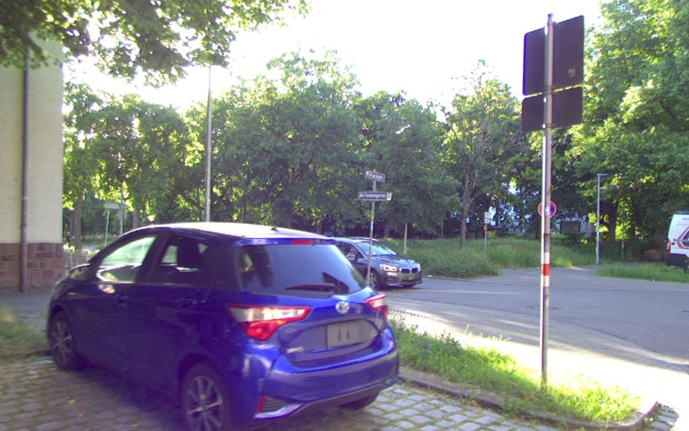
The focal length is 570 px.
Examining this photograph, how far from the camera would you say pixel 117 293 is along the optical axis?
15.1ft

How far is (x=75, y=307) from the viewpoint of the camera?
5.10m

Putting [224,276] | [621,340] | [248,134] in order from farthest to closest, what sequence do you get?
1. [248,134]
2. [621,340]
3. [224,276]

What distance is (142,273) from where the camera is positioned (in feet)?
15.0

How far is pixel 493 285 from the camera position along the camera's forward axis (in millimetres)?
18823

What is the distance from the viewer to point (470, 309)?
12286 millimetres

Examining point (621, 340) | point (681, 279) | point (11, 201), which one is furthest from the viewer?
point (681, 279)

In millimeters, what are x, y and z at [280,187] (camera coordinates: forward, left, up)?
(37562, 4323, 1800)

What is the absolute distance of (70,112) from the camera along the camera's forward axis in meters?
25.7

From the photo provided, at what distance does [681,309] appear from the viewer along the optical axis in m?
13.0

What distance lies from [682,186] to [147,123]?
25.8 m

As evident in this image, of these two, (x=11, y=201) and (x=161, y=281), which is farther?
(x=11, y=201)

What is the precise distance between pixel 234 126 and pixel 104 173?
9.16 meters

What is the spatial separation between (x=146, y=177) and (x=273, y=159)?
26.2 feet

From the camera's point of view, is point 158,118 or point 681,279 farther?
point 158,118

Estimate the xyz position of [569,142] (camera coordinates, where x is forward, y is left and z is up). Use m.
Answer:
(41.26, -15.23, 4.78)

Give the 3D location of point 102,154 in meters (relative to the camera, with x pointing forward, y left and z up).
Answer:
(24.00, 10.65, 2.60)

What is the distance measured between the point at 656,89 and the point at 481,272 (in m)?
14.2

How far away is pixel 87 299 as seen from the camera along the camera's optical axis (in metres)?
4.95

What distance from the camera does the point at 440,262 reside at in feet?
79.6

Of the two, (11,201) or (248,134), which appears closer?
(11,201)

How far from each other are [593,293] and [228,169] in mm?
28699

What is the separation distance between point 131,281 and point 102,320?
0.51 meters
